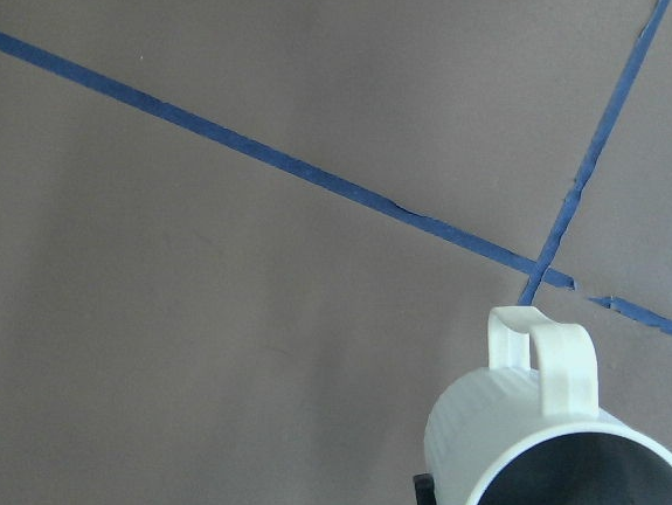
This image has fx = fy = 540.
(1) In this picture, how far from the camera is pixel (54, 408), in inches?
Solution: about 13.9 in
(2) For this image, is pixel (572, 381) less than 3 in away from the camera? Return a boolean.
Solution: false
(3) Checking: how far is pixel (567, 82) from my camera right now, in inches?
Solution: about 13.5 in
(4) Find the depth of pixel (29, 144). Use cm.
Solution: about 32.5 cm
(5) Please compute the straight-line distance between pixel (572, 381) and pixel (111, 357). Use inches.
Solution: about 11.3 in
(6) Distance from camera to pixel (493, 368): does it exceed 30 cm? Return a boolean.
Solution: false
